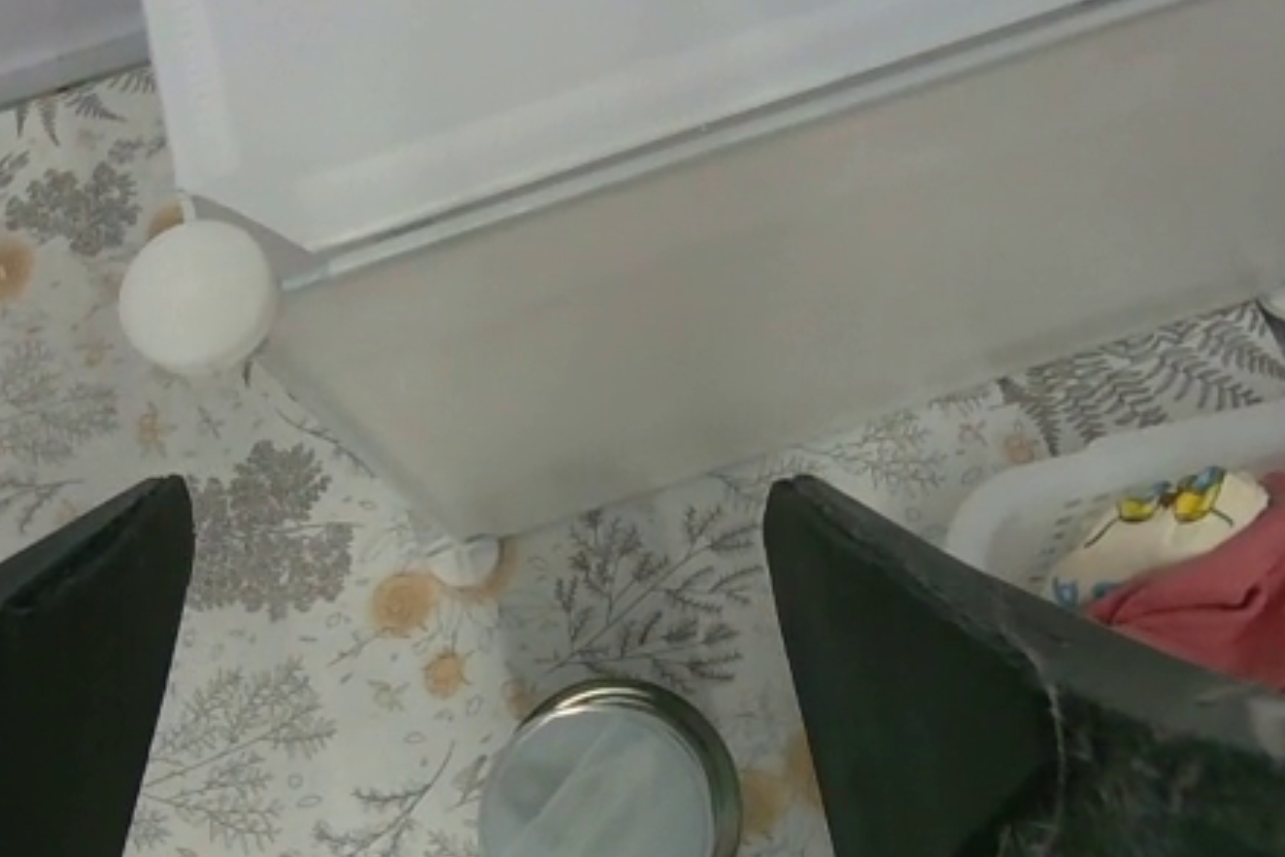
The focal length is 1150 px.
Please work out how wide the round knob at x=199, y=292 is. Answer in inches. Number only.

1.4

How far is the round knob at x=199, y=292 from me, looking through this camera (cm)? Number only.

25.3

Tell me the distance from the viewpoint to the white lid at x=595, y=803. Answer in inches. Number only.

13.1

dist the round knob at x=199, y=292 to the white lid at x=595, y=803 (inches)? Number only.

7.5

